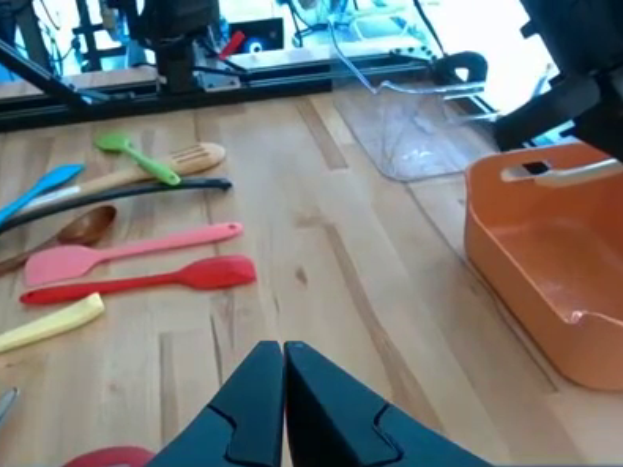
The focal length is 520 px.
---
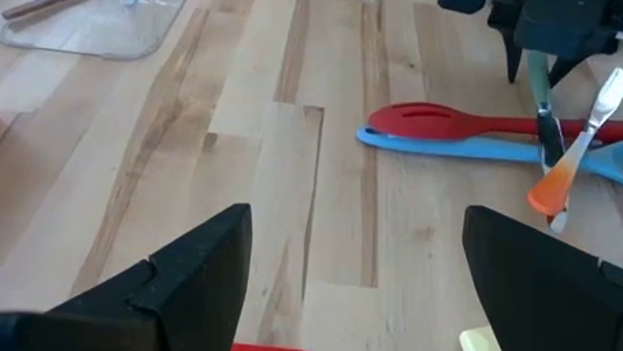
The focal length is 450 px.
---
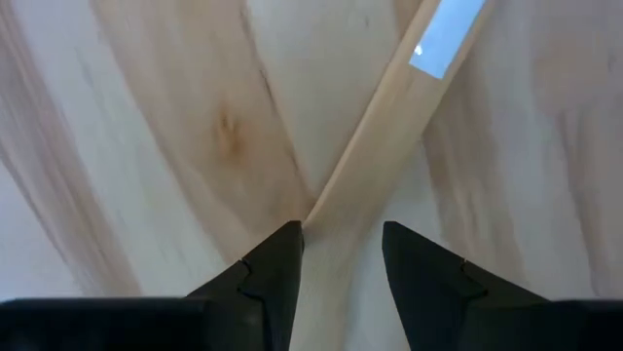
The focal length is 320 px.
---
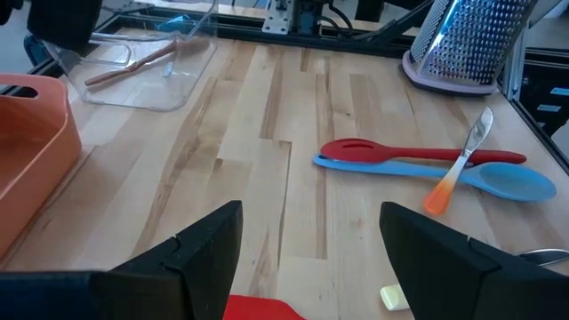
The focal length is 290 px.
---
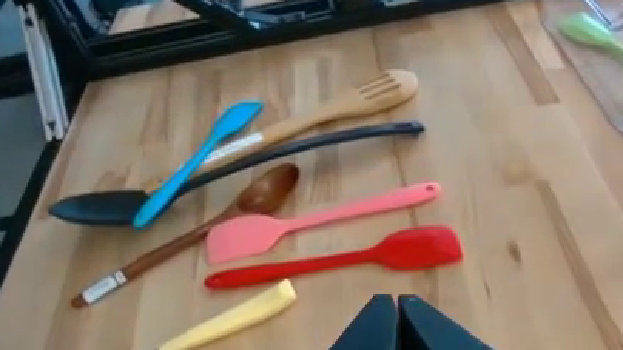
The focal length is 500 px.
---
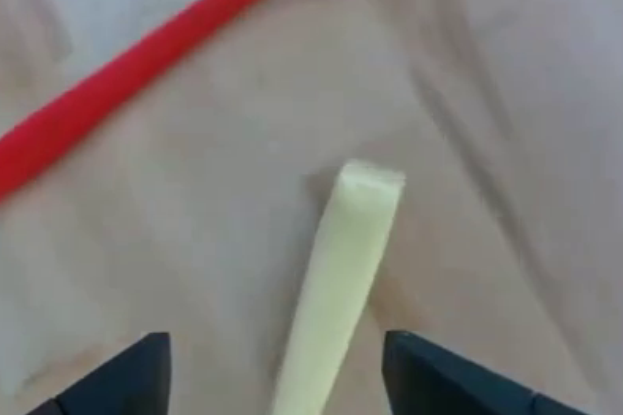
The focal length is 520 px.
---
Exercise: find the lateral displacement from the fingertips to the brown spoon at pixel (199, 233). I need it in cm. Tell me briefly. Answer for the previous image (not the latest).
Maybe 15.0 centimeters left.
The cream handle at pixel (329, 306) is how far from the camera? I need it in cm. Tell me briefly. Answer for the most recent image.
Depth: 14.9 centimeters.
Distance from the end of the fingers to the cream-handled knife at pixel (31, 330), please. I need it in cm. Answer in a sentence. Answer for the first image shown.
The gap is 35.7 centimeters.
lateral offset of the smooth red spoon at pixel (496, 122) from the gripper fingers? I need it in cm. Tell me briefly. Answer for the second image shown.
Maybe 13.0 centimeters right.
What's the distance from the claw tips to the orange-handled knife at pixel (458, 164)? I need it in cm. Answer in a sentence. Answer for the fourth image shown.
I estimate 29.5 centimeters.
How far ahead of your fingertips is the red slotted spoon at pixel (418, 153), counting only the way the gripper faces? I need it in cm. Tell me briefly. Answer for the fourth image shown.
The red slotted spoon at pixel (418, 153): 24.4 centimeters.
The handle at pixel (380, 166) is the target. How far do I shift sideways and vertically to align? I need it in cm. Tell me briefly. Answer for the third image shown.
Just 1.2 centimeters right and 2.3 centimeters up.
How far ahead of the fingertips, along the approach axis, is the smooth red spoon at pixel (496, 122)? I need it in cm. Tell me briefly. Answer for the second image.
24.3 centimeters forward.
